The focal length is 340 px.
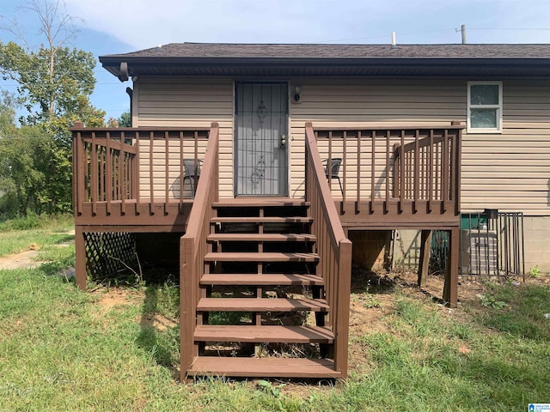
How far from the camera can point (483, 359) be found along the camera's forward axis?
8.66 ft

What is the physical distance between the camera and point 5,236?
11.2m

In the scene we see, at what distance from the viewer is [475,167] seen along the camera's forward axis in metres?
5.71

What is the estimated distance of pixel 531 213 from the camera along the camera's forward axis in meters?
5.71

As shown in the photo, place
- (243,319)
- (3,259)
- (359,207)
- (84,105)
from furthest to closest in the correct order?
(84,105), (3,259), (359,207), (243,319)

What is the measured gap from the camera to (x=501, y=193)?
573 centimetres

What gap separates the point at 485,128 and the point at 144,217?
5545mm

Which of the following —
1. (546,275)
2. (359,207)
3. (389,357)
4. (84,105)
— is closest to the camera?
(389,357)

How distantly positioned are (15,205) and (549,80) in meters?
20.2

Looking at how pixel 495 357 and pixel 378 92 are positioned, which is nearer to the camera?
pixel 495 357

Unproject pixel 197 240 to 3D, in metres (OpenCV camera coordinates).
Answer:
(-0.60, 0.27, 2.64)

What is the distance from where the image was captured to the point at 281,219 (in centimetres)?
374

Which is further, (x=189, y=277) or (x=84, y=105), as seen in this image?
(x=84, y=105)

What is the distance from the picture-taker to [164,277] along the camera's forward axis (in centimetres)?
482

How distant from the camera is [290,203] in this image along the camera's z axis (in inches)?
161

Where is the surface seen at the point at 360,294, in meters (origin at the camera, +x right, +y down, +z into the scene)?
(1.07, 1.12, 4.28)

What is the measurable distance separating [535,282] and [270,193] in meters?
4.27

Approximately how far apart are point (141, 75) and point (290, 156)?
8.86ft

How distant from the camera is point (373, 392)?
2189 millimetres

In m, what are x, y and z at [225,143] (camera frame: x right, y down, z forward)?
(-0.81, -1.03, 5.62)

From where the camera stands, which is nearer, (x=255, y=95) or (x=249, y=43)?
(x=255, y=95)

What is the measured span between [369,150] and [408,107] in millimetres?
985

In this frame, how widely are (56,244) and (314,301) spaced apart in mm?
8389
